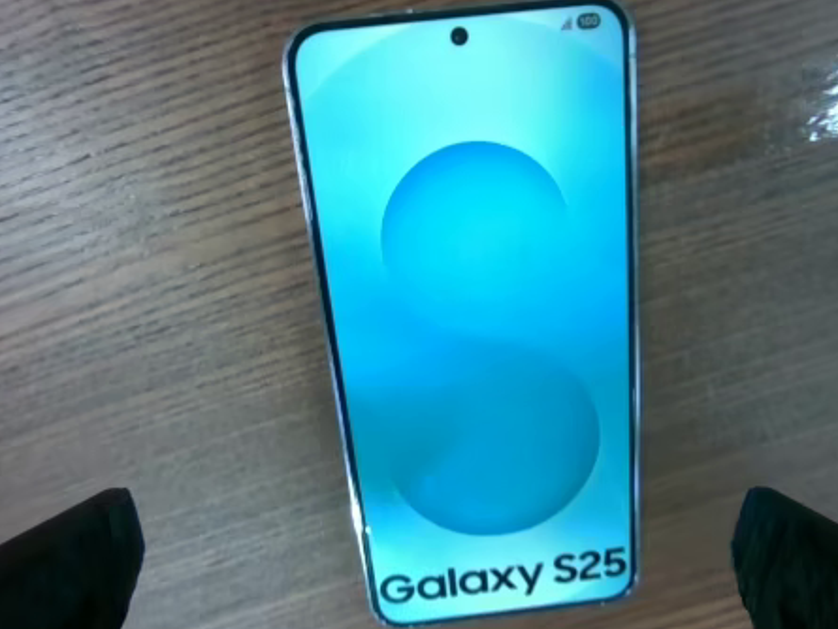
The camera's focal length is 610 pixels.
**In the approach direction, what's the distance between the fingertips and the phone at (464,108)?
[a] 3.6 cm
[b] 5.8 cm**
b

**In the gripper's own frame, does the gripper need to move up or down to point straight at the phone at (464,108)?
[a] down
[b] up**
b

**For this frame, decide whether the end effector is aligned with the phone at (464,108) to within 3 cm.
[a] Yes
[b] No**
b

